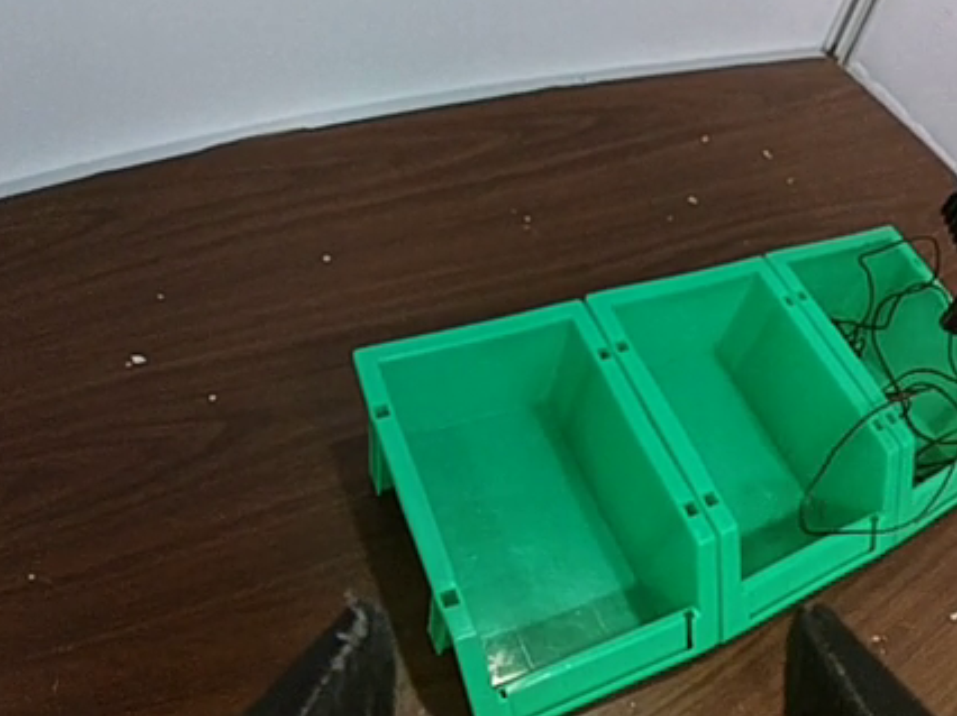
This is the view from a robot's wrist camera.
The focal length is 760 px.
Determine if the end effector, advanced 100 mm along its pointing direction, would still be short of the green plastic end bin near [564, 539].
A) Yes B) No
A

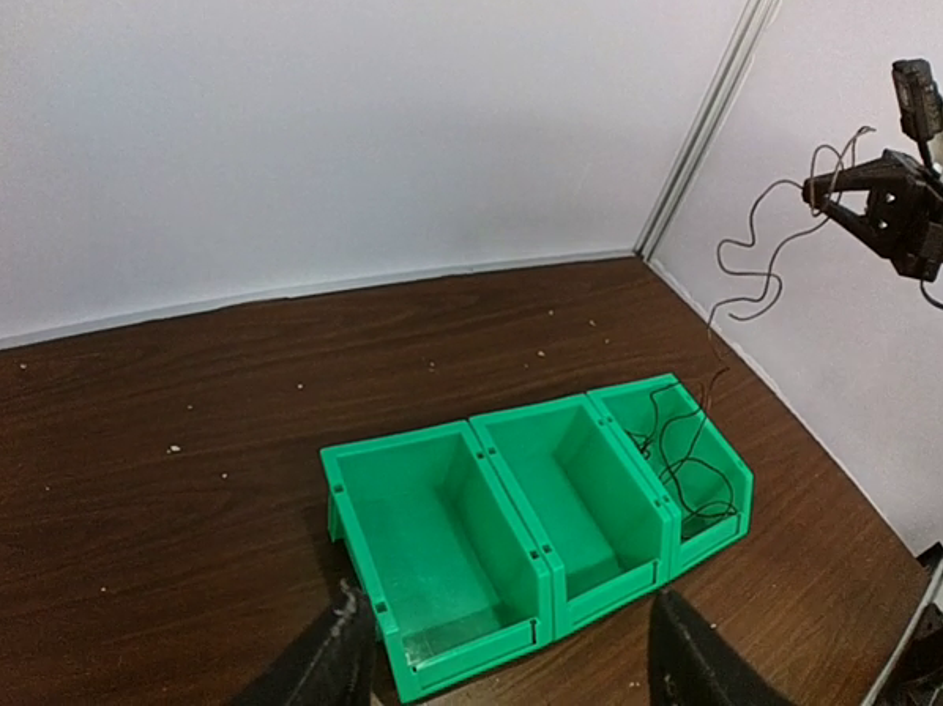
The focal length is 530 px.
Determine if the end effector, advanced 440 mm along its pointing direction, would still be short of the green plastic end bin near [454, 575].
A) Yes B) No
B

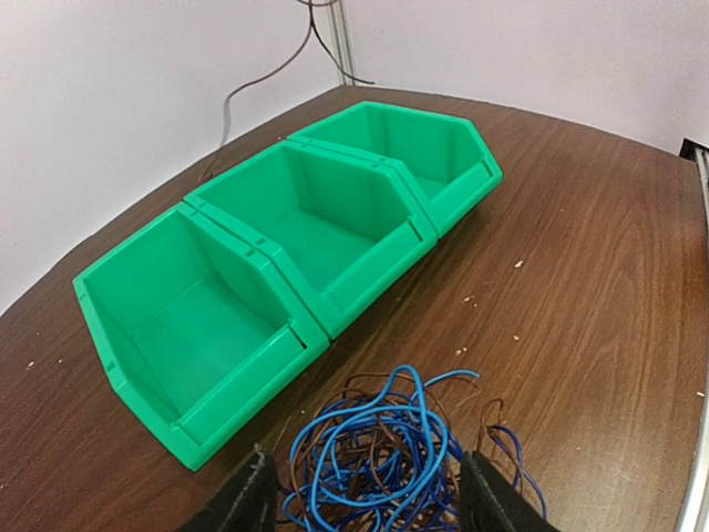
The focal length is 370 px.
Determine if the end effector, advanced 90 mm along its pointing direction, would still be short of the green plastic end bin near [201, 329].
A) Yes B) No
A

